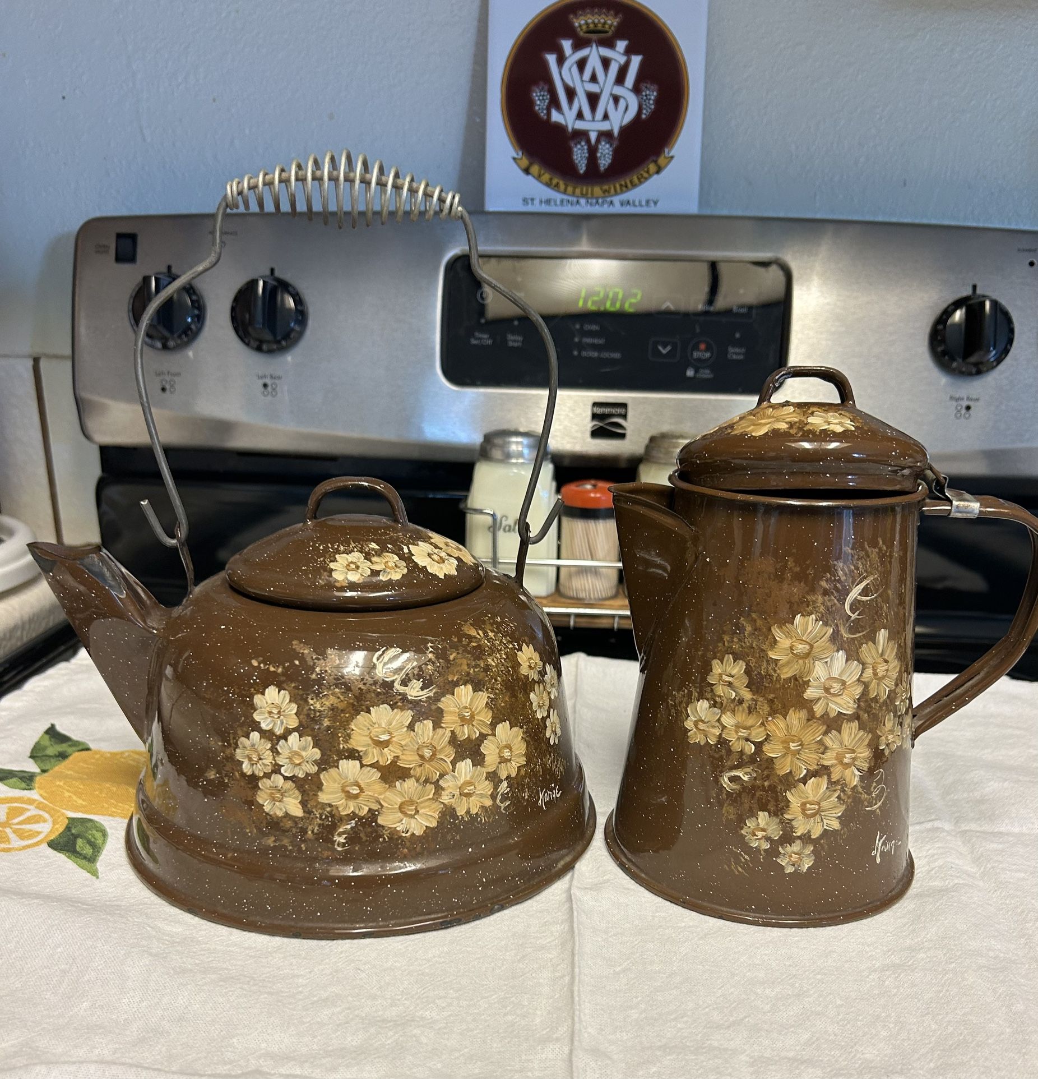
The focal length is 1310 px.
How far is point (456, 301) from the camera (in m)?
0.870
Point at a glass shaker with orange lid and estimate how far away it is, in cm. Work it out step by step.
Pixel: (589, 540)
Endpoints: (587, 479), (589, 599)
Apparent size = sqrt((589 - 587)^2 + (599 - 479)^2) = 120 px
Actual size ≈ 7.9 cm
Distance = focal length * actual size / apparent size = 1310 * 7.9 / 120 = 86.2 cm
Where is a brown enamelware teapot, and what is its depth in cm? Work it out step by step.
Pixel: (338, 699)
Endpoints: (241, 181), (381, 931)
Apparent size = sqrt((381 - 241)^2 + (931 - 181)^2) = 763 px
Actual size ≈ 32.4 cm
Distance = focal length * actual size / apparent size = 1310 * 32.4 / 763 = 55.6 cm
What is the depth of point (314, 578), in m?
0.559
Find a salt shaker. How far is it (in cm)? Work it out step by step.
Pixel: (508, 499)
Endpoints: (499, 430), (532, 595)
Apparent size = sqrt((532 - 499)^2 + (595 - 430)^2) = 168 px
Actual size ≈ 10.9 cm
Distance = focal length * actual size / apparent size = 1310 * 10.9 / 168 = 85.0 cm
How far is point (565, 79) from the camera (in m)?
0.916
